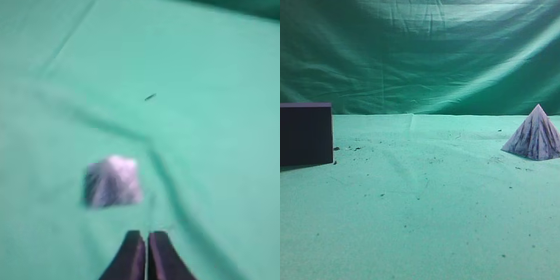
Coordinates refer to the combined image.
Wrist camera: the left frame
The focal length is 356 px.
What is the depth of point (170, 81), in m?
0.551
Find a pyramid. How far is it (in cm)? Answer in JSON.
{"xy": [112, 182], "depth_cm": 40.4}
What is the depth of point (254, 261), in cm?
37.8
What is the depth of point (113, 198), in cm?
40.8
